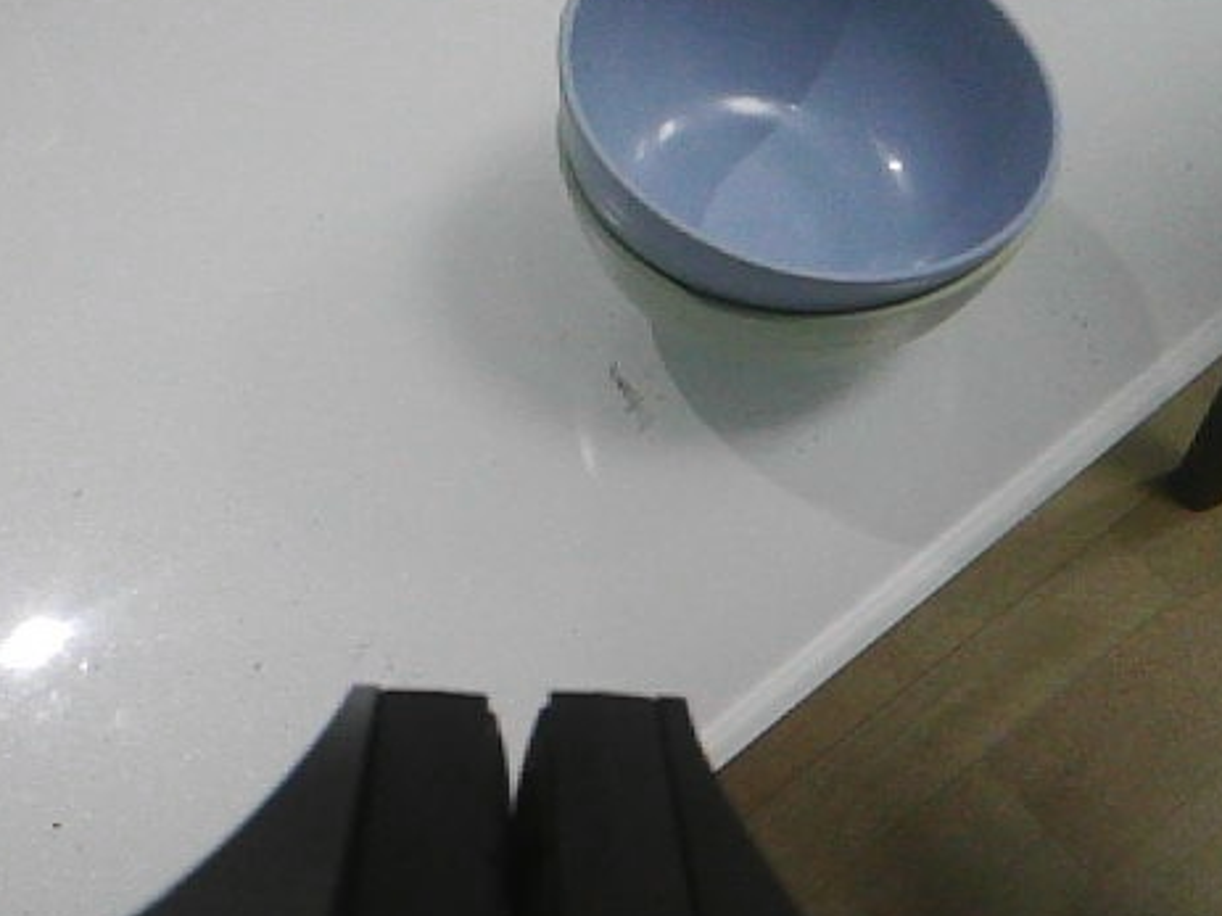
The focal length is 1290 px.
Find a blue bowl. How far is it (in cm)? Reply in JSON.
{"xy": [808, 122], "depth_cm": 39.9}
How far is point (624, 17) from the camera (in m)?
0.37
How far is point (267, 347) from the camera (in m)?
0.39
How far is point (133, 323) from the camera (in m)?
0.40
